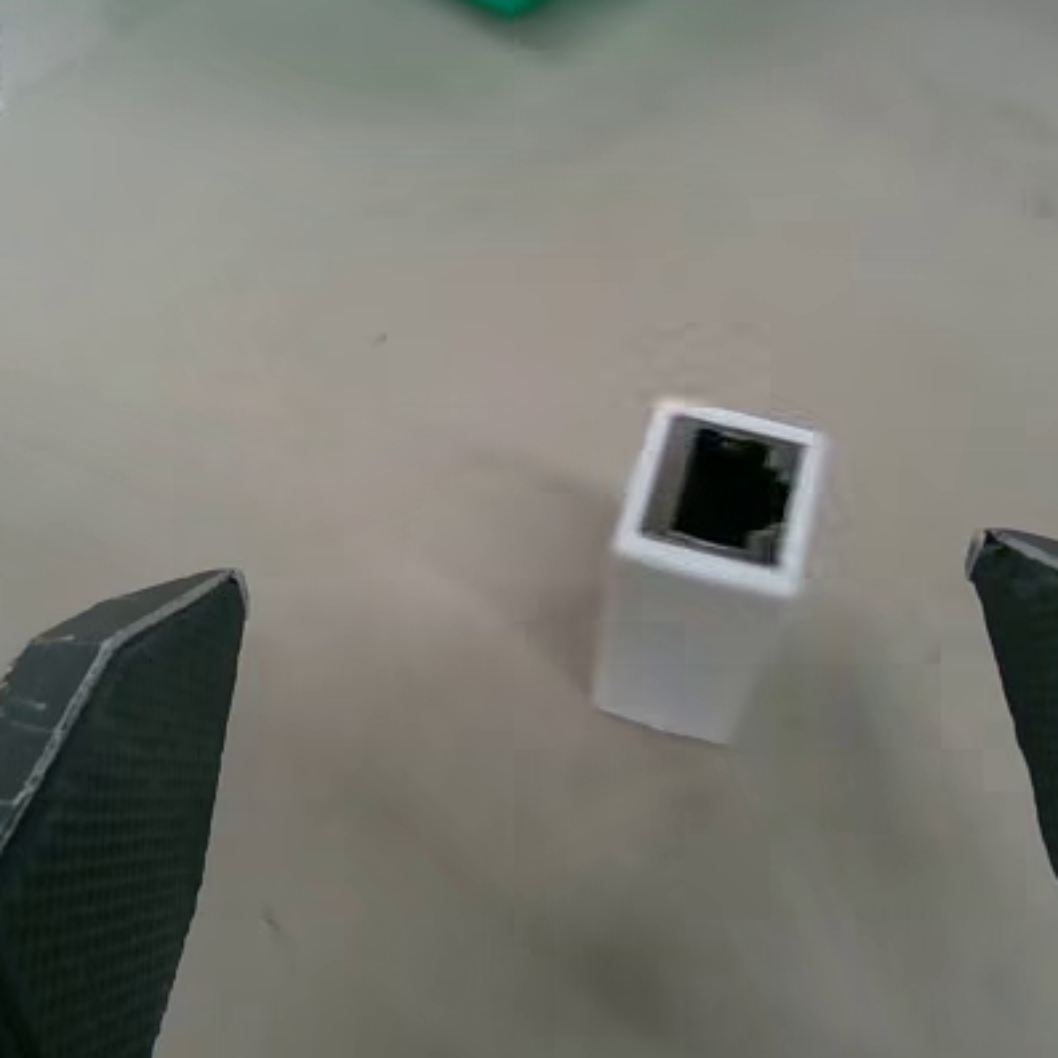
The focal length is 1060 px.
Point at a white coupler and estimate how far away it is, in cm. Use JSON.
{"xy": [720, 566], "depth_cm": 9.6}
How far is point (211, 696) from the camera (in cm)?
9.0
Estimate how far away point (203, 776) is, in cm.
8.7
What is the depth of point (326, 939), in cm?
10.3
